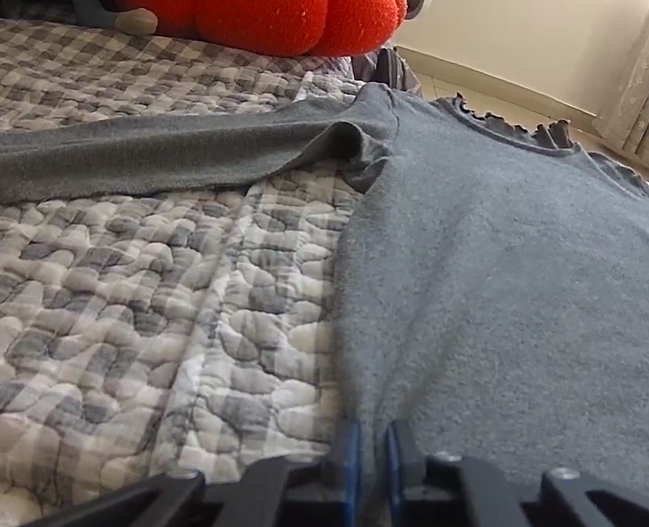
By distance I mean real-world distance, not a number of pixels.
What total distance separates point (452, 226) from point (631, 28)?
94.60 inches

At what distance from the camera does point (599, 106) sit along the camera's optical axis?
2242mm

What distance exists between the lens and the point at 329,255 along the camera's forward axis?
0.862ft

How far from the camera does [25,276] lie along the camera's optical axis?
0.223 metres

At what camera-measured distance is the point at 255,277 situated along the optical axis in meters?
0.238

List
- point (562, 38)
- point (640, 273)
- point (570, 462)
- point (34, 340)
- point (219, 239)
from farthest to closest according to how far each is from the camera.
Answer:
point (562, 38)
point (640, 273)
point (219, 239)
point (34, 340)
point (570, 462)

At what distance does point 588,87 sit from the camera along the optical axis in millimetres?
2206

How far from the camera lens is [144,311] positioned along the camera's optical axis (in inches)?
8.65

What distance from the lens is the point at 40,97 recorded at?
0.376 m

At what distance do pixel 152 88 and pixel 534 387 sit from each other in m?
0.378

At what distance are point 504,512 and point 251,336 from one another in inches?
5.66

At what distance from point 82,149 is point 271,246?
0.133 m

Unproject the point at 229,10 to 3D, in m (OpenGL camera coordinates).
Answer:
(-0.100, 0.258, -0.506)

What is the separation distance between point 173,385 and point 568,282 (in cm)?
22.2

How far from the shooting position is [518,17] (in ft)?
6.908

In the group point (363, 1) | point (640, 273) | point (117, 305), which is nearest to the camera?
point (117, 305)

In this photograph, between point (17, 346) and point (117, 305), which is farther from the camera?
point (117, 305)

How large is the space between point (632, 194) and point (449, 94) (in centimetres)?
177.3

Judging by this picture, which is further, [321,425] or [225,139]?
[225,139]

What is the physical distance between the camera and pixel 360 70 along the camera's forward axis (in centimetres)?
85.1

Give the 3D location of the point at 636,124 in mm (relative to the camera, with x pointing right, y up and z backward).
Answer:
(1332, 630, -2021)

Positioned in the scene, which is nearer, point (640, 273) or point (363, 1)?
point (640, 273)

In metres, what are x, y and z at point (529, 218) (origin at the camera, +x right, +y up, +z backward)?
(0.137, 0.032, -0.346)
